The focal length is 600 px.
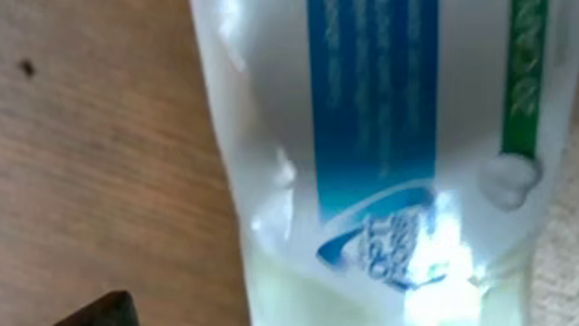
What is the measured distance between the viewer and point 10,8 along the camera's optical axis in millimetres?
104

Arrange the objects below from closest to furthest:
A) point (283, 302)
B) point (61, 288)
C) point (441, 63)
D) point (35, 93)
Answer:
point (441, 63) → point (283, 302) → point (35, 93) → point (61, 288)

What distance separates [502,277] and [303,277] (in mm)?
28

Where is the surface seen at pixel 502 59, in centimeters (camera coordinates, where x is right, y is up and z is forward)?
(2.4, 1.2, 6.4)

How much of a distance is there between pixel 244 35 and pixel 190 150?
5.0 cm

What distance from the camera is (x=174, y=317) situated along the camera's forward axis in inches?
5.24

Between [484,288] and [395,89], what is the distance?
35mm

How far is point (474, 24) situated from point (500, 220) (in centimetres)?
2.8

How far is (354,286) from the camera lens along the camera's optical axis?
82 millimetres

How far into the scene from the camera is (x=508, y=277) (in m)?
0.083

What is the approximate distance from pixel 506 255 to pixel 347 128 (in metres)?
0.031

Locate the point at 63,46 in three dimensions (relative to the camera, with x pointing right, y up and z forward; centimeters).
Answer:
(-3.6, 1.9, 10.6)

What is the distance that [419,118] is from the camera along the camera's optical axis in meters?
0.067

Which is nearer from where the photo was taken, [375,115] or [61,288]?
[375,115]

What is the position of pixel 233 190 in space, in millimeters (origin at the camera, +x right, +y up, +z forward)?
(-7, -3, 80)

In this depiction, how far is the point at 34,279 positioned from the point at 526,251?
96mm

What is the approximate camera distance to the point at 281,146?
7.1cm

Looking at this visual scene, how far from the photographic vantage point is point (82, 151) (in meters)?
0.116

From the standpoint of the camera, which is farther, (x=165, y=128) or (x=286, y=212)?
(x=165, y=128)

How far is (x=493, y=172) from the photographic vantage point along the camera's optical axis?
0.235ft

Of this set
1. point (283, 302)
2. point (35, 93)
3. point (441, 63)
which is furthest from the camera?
point (35, 93)

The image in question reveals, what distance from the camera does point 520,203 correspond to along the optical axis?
75 mm
